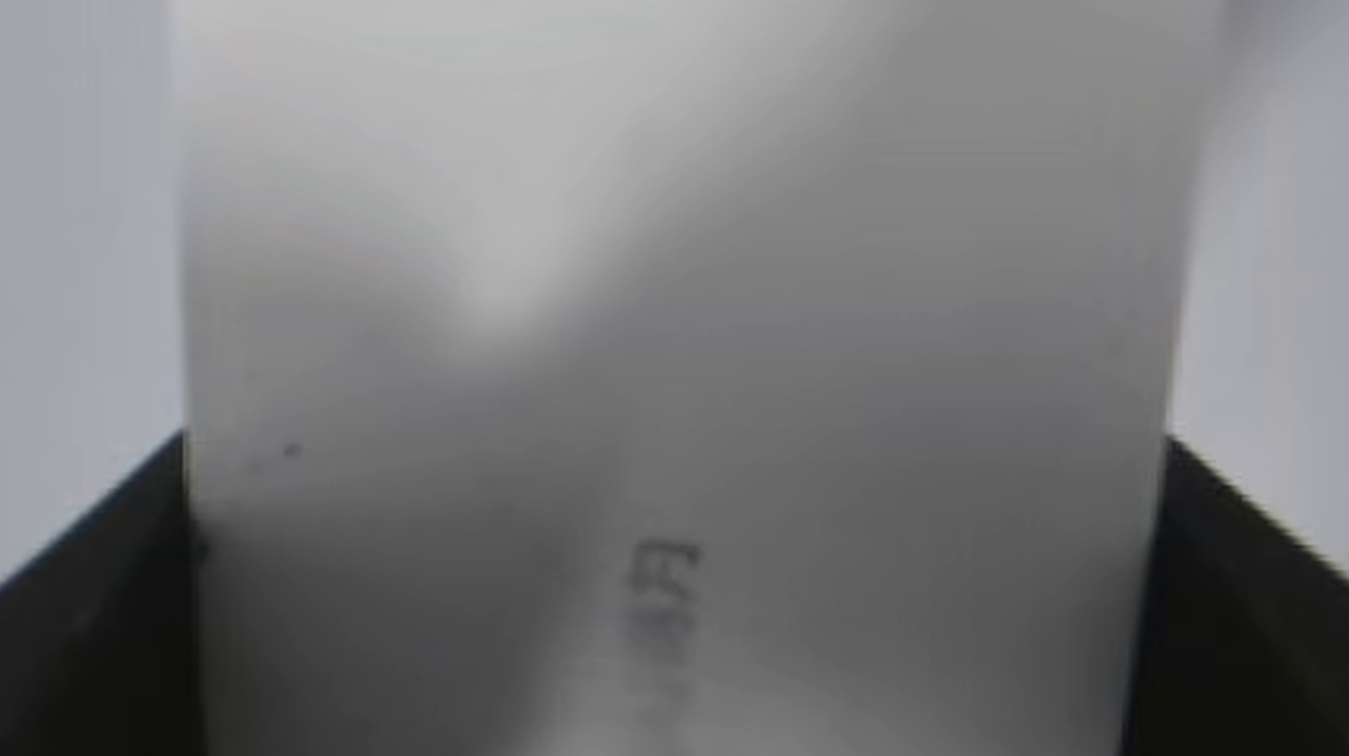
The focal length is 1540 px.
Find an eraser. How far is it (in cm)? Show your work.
Position in the image: (694, 275)
Edges: (184, 296), (1177, 296)
Apparent size = 1177 - 184 = 993 px
True size ≈ 6.3 cm
Depth = focal length × true size / apparent size = 1540 × 6.3 / 993 = 9.8 cm
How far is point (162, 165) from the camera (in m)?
0.251
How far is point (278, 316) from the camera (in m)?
0.100
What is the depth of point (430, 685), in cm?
10.3
